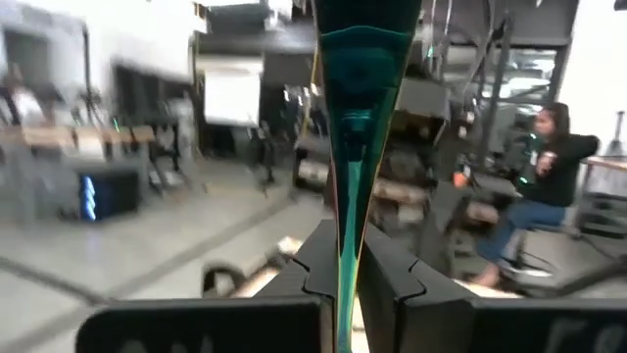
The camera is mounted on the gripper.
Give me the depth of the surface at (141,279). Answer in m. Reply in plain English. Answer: Measured from the camera, the surface at (141,279) is 2.19 metres away.
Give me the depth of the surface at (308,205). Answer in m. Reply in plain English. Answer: Measured from the camera, the surface at (308,205) is 4.23 metres away.
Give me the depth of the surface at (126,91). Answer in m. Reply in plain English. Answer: Measured from the camera, the surface at (126,91) is 3.78 metres away.
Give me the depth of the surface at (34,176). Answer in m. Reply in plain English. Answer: Measured from the camera, the surface at (34,176) is 2.70 metres away.
